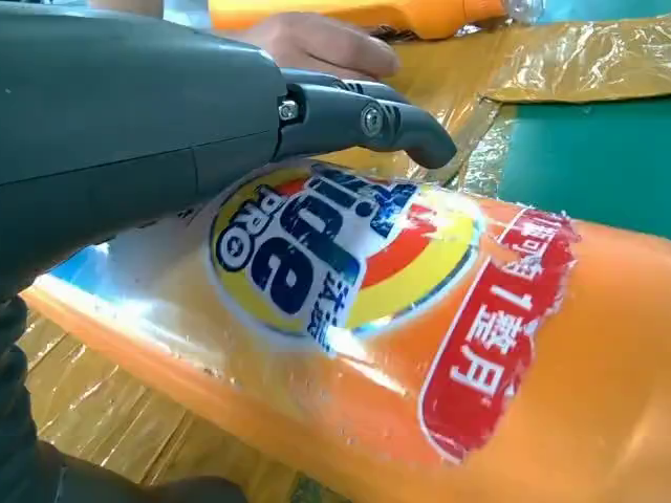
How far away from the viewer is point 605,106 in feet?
0.813

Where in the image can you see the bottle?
(534,357)

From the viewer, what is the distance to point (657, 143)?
218 millimetres

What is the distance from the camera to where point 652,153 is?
0.701ft

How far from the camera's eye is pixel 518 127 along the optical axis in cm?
25.4

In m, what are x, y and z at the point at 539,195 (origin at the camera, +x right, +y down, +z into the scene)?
(0.097, -0.027, 0.214)

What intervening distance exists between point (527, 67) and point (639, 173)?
0.119 m

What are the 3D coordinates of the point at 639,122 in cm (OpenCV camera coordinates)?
(15.8, -6.8, 23.2)

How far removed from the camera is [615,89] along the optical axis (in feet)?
0.827

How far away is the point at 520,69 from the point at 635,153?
107 millimetres

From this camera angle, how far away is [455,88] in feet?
0.980

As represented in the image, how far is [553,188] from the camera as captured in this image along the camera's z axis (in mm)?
215

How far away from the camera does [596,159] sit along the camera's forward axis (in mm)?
221

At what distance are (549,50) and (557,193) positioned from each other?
0.143 meters
